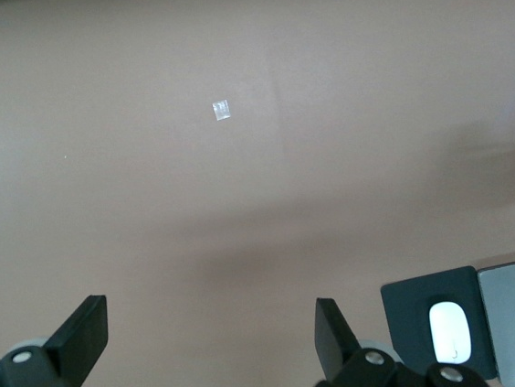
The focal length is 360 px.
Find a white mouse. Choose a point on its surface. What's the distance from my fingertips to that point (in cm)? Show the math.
Where the fingertips would meet: pixel (212, 305), depth ≈ 16.4 cm
White mouse: pixel (449, 327), depth ≈ 59.5 cm
Forward = object depth - fingertip depth = 59.5 - 16.4 = 43.1 cm
Right of the fingertips ≈ 37.5 cm
Down from the fingertips ≈ 20.3 cm
Total distance = sqrt(forward^2 + right^2 + down^2) = sqrt(43.1^2 + 37.5^2 + 20.3^2) = 60.6 cm
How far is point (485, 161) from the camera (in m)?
0.582
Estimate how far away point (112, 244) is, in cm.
63.1
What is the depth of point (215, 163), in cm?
60.8
